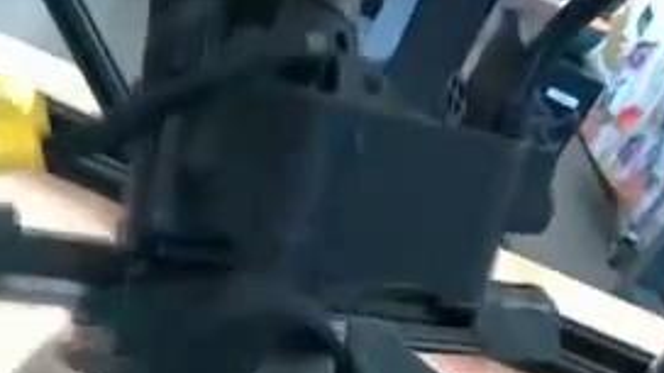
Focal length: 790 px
The depth of pixel (45, 254) is 6.6 inches.
The distance from the camera to pixel (198, 279) comes out to 6.3 inches.
Between pixel (145, 271) and pixel (306, 274), the one that comes first in depth is pixel (306, 274).
In terms of distance to the camera, between pixel (582, 247) and pixel (545, 208) the larger belongs to pixel (582, 247).
